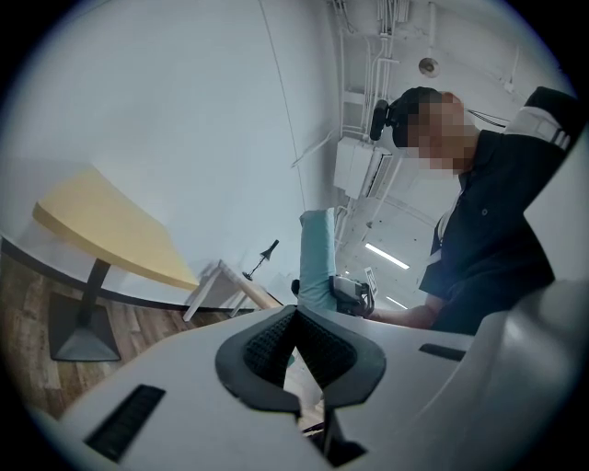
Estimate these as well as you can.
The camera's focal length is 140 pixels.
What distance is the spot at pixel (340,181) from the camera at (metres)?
Approximately 2.32 metres
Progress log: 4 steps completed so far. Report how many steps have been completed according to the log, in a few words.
4 steps
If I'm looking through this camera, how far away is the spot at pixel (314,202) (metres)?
Approximately 2.66 metres
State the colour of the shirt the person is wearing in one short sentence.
The shirt is dark, close to black.
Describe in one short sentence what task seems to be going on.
A person seems to be using a hand-held device by an upright teal object.
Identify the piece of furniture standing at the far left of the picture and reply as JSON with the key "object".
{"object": "table"}
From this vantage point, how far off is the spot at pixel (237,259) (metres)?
Approximately 1.60 metres
